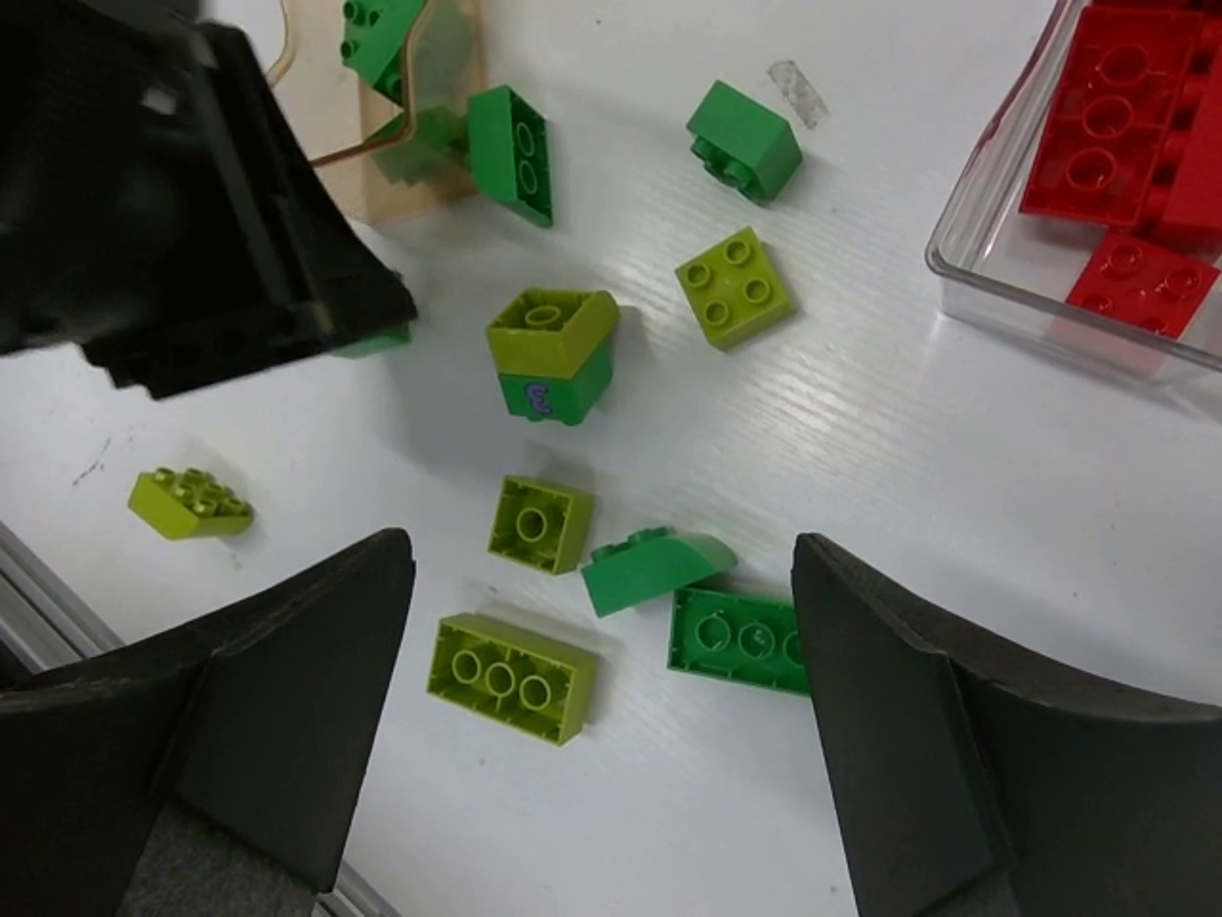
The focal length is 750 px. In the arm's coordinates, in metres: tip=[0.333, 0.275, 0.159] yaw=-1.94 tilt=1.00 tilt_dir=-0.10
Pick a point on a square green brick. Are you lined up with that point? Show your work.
Square green brick: pixel (541, 526)
Spot straight below the gripper: (763, 532)
Gap right in the picture ≈ -0.086 m
Gap up in the picture ≈ 0.002 m
Picture right, in the arm's axes = (cos(yaw), sin(yaw)) = (cos(-1.94), sin(-1.94)) = (-0.361, -0.933)
Picture up, in the arm's axes = (-sin(yaw), cos(yaw)) = (0.933, -0.361)
Move = gap right * picture right + gap up * picture up = -0.086 * (-0.361, -0.933) + 0.002 * (0.933, -0.361) = (0.033, 0.080) m
Goal = tip + move = (0.333, 0.275) + (0.033, 0.080) = (0.366, 0.355) m
Length of the move = sqrt(0.033^2 + 0.080^2) = 0.087 m
Lined up (within 0.02 m)? 0.087 >= 0.02, so no
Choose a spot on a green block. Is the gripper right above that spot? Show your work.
Green block: pixel (499, 669)
Spot straight below the gripper: (763, 532)
Gap right in the picture ≈ -0.102 m
Gap up in the picture ≈ -0.055 m
Picture right, in the arm's axes = (cos(yaw), sin(yaw)) = (cos(-1.94), sin(-1.94)) = (-0.361, -0.933)
Picture up, in the arm's axes = (-sin(yaw), cos(yaw)) = (0.933, -0.361)
Move = gap right * picture right + gap up * picture up = -0.102 * (-0.361, -0.933) + (-0.055) * (0.933, -0.361) = (-0.014, 0.115) m
Goal = tip + move = (0.333, 0.275) + (-0.014, 0.115) = (0.319, 0.390) m
Length of the move = sqrt((-0.014)^2 + 0.115^2) = 0.116 m
Lined up (within 0.02 m)? 0.116 >= 0.02, so no
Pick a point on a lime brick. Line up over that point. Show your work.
Lime brick: pixel (184, 505)
Spot straight below the gripper: (763, 532)
Gap right in the picture ≈ -0.266 m
Gap up in the picture ≈ 0.011 m
Picture right, in the arm's axes = (cos(yaw), sin(yaw)) = (cos(-1.94), sin(-1.94)) = (-0.361, -0.933)
Picture up, in the arm's axes = (-sin(yaw), cos(yaw)) = (0.933, -0.361)
Move = gap right * picture right + gap up * picture up = -0.266 * (-0.361, -0.933) + 0.011 * (0.933, -0.361) = (0.106, 0.244) m
Goal = tip + move = (0.333, 0.275) + (0.106, 0.244) = (0.439, 0.519) m
Length of the move = sqrt(0.106^2 + 0.244^2) = 0.266 m
Lined up before moving (within 0.02 m)? 0.266 >= 0.02, so no
